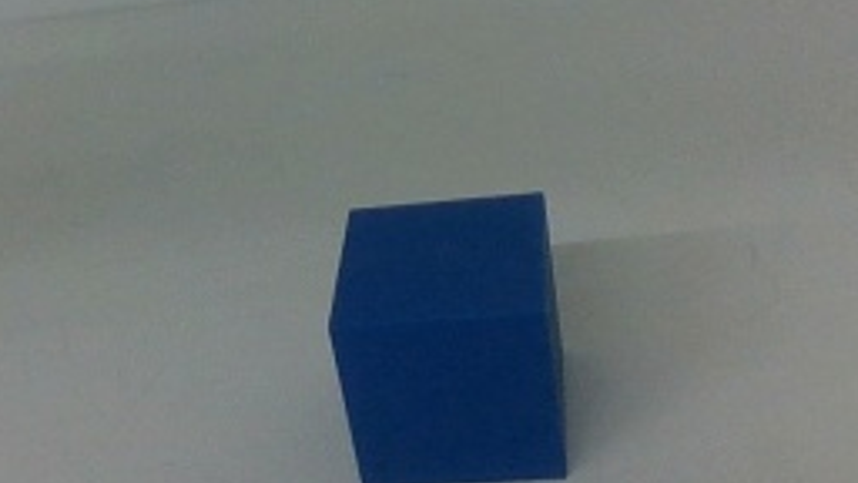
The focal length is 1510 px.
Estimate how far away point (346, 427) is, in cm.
39.3
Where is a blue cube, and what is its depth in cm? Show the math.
Location: (444, 316)
Opposite edges: (434, 201), (456, 482)
Apparent span = sqrt((456 - 434)**2 + (482 - 201)**2) = 282 px
Physical span ~ 6.7 cm
Distance = focal length * physical span / apparent span = 1510 * 6.7 / 282 = 35.9 cm
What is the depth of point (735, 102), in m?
0.507
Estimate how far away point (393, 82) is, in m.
0.558
